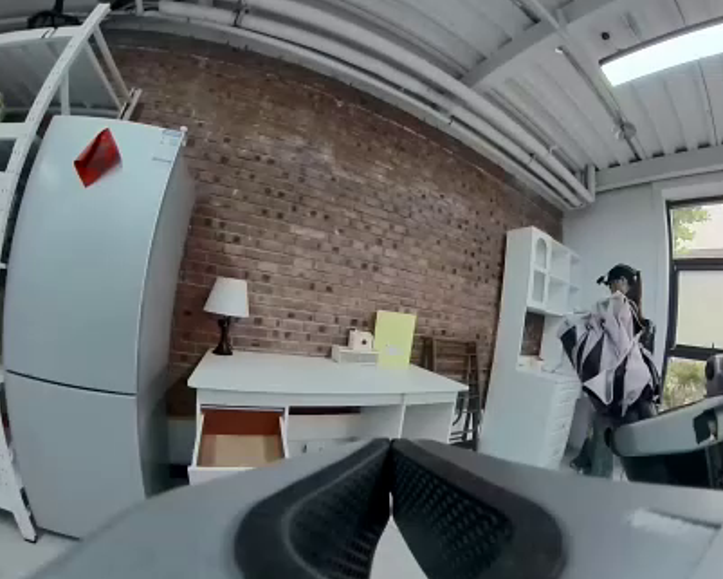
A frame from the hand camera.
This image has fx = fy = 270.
point (192, 123) depth ... 1.28 m
distance from camera to point (184, 356) ... 1.25 m
farthest of point (341, 314) and point (186, 332) ... Point (341, 314)
